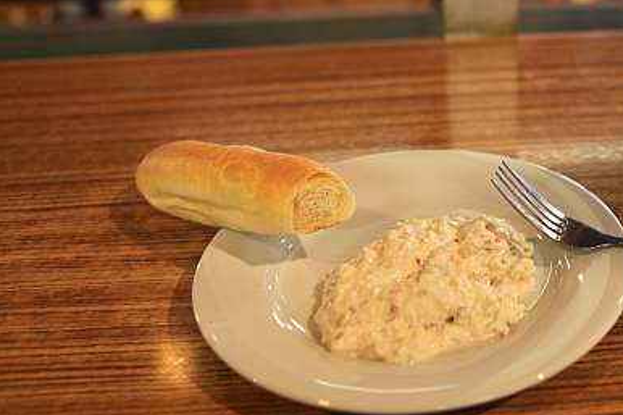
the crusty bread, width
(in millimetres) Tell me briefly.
Just about 40 mm.
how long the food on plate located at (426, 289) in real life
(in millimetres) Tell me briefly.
I'd guess 98 mm.
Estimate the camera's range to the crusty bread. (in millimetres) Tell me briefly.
Looks like 598 mm.
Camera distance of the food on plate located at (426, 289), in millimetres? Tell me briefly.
About 557 mm from the camera.
